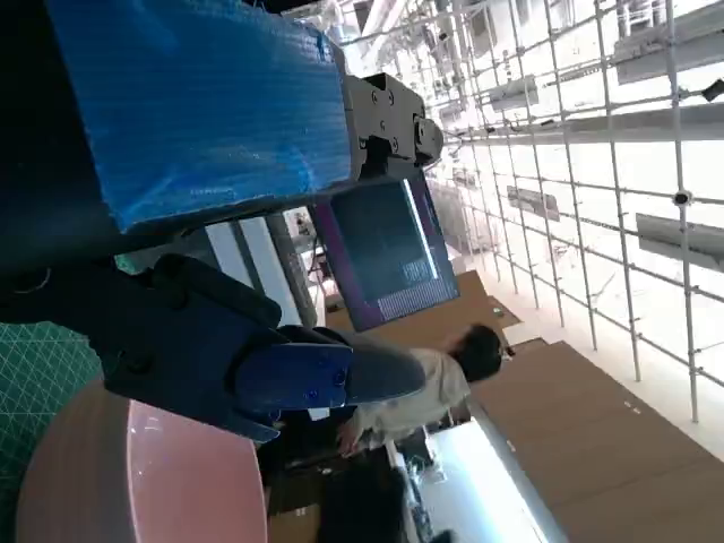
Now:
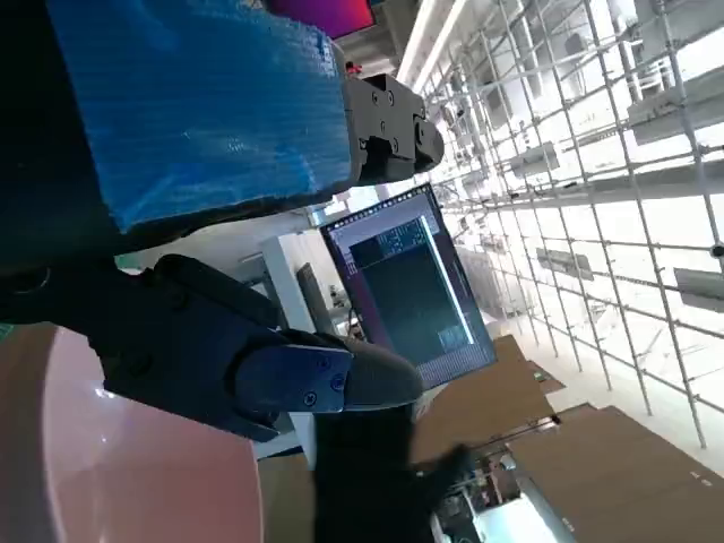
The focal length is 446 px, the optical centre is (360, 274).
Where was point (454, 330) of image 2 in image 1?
[419, 265]
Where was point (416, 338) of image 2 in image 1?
[381, 271]
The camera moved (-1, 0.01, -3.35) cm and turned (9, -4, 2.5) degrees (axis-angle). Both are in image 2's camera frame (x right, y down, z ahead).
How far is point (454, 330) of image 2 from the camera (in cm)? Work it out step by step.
Same point in image 1: (419, 265)
Lens distortion: small
Corrected for the turn = (419, 265) rotated by (-9, 4, -2.5) degrees = (453, 332)
Disparity in y = 332 - 330 = 2 px, too small to triangulate
Estimated depth ~ 141.3 cm
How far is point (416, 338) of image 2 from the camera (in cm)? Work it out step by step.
Same point in image 1: (381, 271)
Lens distortion: small
Corrected for the turn = (381, 271) rotated by (-9, 4, -2.5) degrees = (414, 340)
Disparity in x = 414 - 416 = -2 px, too small to triangulate
Estimated depth ~ 140.8 cm
